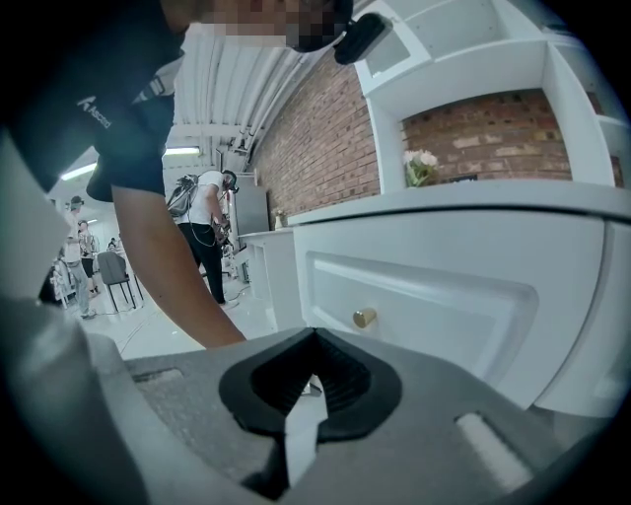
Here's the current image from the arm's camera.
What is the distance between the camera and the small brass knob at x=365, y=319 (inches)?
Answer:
6 inches.
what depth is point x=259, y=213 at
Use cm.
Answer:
236 centimetres.
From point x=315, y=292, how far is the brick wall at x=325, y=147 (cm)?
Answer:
132 centimetres.
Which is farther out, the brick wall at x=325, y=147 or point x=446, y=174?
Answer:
The brick wall at x=325, y=147.
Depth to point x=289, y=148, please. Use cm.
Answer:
167 centimetres.
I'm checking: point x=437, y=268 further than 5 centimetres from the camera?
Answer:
Yes.
